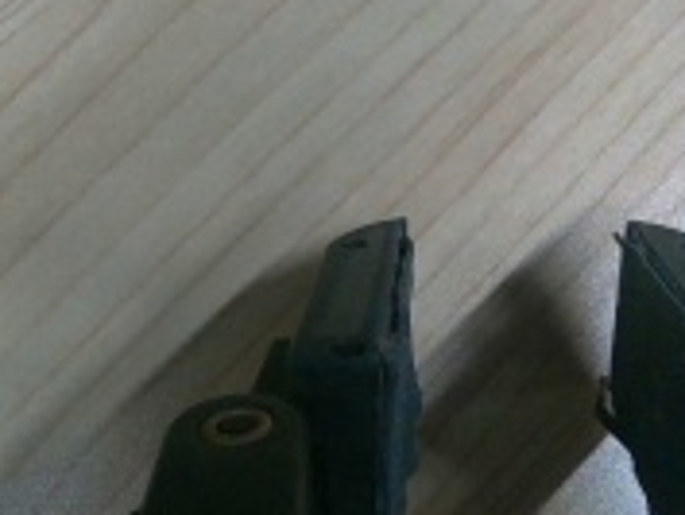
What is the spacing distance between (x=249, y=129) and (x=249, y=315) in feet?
0.084

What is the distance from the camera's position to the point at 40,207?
117 millimetres

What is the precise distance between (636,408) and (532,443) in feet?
0.080

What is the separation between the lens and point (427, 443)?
0.357 ft

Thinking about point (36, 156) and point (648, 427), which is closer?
point (648, 427)

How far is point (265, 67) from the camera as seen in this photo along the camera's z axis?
11.9 centimetres

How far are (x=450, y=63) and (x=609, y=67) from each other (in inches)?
0.90

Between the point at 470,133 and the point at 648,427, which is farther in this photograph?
the point at 470,133

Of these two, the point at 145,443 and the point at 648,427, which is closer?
the point at 648,427

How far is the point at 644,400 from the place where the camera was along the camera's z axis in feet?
0.274

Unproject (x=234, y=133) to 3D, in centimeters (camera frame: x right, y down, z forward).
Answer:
(-1.4, -1.7, 11.8)

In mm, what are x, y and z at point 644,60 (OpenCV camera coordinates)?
(44, -29, 118)

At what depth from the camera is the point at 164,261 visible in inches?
4.52

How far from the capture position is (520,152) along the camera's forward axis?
11.6 cm

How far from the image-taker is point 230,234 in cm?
11.5

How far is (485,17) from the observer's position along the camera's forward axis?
120mm

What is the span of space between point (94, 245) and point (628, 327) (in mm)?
70

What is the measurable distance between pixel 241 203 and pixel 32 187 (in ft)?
0.091

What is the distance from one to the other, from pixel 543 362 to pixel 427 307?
0.056ft

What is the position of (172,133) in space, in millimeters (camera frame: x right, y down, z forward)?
(-23, -17, 118)

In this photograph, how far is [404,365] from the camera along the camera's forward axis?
0.268 ft
